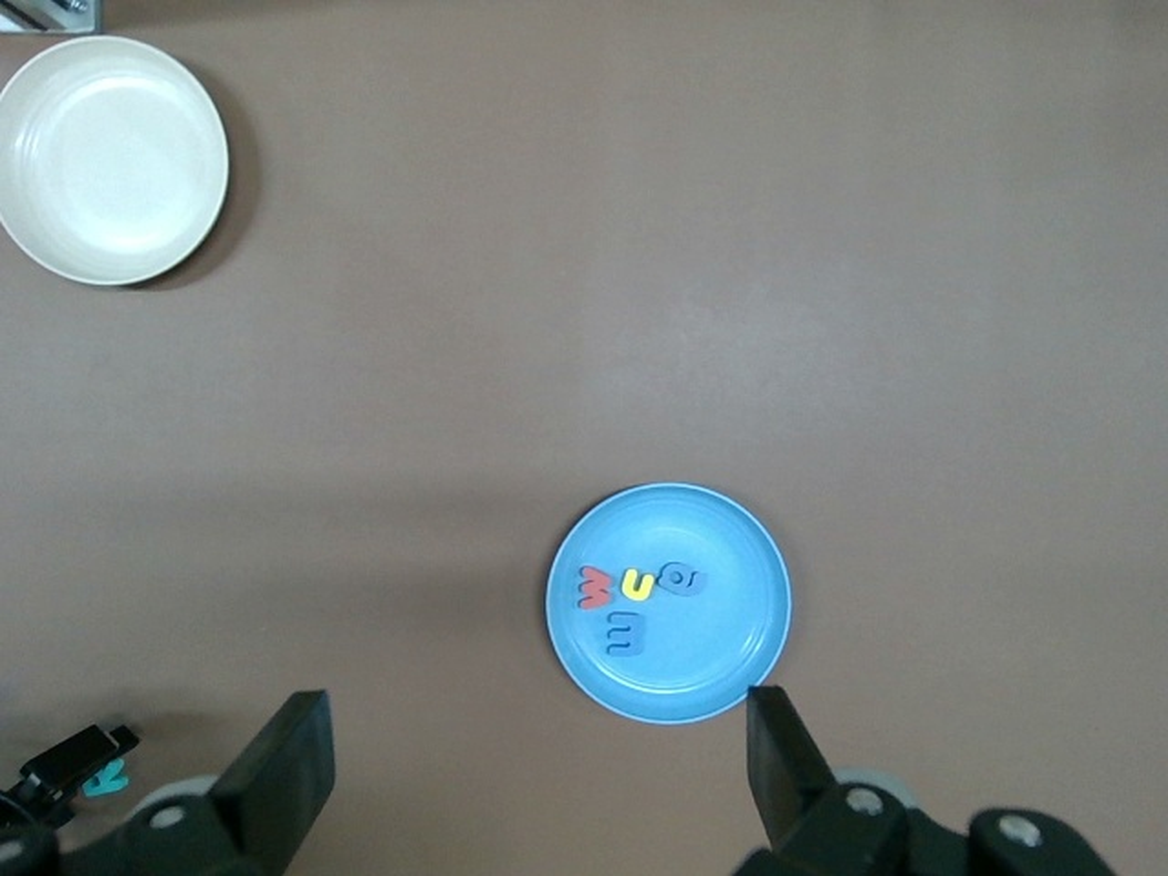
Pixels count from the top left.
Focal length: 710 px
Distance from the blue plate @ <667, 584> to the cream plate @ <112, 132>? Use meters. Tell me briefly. The Euclidean distance from the cream plate @ <112, 132> to the blue plate @ <667, 584> measures 0.604 m.
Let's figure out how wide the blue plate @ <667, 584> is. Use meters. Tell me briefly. The physical width of the blue plate @ <667, 584> comes out to 0.198 m.
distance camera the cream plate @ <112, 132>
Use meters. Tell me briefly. Relative to the camera, the cream plate @ <112, 132> sits at a depth of 0.593 m.
